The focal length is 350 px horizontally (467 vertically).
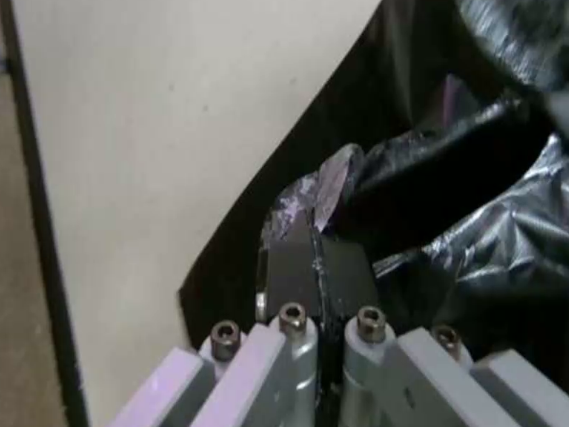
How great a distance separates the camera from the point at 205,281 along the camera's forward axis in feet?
1.040

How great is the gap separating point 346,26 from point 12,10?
2.664 feet

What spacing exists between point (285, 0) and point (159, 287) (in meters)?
0.303

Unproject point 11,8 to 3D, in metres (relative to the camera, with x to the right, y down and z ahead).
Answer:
(-0.585, -0.330, 0.747)

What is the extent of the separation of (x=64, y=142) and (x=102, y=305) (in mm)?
233

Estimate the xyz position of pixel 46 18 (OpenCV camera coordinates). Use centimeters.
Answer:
(-44.9, -27.6, 65.6)

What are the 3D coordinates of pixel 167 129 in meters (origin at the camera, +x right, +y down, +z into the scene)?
(-0.145, -0.078, 0.433)

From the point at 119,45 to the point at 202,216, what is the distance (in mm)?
254

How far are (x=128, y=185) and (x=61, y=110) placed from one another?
0.248m

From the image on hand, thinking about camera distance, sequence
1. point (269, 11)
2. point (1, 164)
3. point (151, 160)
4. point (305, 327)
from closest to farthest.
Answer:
point (305, 327) → point (269, 11) → point (151, 160) → point (1, 164)

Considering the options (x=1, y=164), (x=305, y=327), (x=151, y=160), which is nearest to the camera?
(x=305, y=327)

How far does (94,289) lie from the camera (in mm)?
563

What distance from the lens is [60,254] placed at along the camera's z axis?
0.641 metres

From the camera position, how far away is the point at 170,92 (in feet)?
1.397

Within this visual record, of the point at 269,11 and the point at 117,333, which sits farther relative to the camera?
the point at 117,333

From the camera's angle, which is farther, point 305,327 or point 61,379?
point 61,379

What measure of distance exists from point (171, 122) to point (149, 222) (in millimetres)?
106

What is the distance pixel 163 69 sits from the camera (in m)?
0.435

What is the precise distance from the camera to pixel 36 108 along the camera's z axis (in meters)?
0.674

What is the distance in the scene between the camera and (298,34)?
30.1 cm

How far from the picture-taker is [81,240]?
1.936ft

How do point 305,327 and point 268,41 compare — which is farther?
point 268,41

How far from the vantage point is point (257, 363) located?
3.06 inches
